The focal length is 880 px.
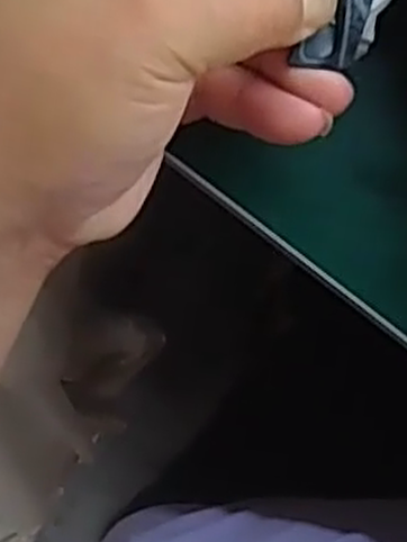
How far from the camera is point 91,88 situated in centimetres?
19.8

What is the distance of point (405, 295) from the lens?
28.8cm

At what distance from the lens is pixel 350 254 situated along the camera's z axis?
287 mm

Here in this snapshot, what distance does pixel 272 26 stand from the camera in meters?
0.216

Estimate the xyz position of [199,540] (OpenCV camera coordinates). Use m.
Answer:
(-0.002, 0.121, 0.383)

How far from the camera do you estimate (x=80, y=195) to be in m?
0.218

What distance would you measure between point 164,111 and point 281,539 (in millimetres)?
226

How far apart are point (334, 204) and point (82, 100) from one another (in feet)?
0.366

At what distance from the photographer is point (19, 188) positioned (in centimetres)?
20.6

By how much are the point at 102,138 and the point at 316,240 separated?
0.334ft

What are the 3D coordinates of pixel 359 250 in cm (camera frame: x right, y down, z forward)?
(5.0, -0.6, 28.7)

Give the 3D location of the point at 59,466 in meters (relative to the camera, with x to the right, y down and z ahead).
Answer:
(-0.119, 0.161, 0.709)

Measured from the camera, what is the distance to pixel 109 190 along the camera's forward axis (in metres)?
0.221

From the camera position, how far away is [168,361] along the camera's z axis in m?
0.804

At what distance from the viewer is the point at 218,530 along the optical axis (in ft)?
1.266
